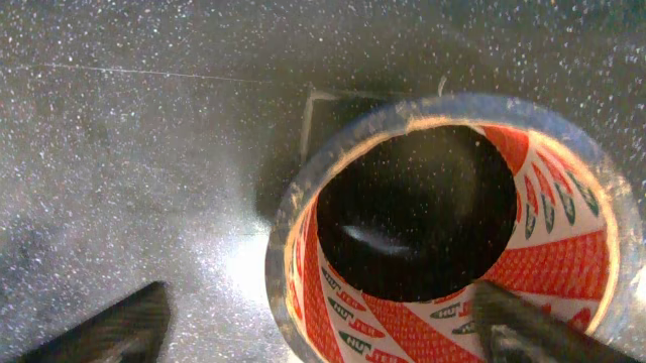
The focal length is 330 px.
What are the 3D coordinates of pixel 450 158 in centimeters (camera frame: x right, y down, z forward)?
(4.8, -1.0, 12.1)

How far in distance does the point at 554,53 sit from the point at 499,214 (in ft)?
0.191

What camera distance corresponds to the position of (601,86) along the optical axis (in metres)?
0.111

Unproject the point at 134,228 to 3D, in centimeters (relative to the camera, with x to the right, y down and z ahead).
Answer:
(-8.5, 2.0, 15.0)

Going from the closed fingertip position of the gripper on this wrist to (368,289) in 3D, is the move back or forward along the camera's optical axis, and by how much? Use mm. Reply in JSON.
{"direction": "forward", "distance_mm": 33}

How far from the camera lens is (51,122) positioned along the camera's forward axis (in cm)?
14.6

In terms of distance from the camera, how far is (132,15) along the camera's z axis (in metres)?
0.130

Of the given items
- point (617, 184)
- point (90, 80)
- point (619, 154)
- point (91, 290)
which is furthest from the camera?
point (91, 290)

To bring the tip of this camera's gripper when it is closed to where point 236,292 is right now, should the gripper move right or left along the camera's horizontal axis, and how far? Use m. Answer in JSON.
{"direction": "left", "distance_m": 0.039}

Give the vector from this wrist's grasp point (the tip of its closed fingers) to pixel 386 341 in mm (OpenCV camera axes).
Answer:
(20, 20, 6)

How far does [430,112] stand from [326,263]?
79 mm

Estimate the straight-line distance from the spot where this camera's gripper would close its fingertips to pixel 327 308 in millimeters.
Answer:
14

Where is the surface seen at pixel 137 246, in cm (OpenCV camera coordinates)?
(-8.5, 2.9, 15.2)

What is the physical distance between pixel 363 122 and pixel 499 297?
0.194ft

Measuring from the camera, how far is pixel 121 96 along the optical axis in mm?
138

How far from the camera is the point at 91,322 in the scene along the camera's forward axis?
0.235 feet

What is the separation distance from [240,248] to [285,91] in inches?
2.74

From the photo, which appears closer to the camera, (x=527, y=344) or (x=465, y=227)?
(x=527, y=344)

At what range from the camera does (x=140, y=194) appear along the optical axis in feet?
0.481

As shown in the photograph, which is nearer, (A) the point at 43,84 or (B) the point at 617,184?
(B) the point at 617,184

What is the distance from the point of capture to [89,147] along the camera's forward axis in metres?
0.145

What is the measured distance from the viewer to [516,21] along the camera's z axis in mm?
111

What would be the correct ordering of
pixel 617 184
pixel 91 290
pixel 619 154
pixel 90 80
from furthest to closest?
pixel 91 290
pixel 90 80
pixel 619 154
pixel 617 184

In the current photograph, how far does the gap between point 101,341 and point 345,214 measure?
3.40 inches

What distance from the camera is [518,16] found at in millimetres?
111

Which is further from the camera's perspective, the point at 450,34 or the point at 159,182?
the point at 159,182

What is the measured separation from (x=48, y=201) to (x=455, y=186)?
0.595ft
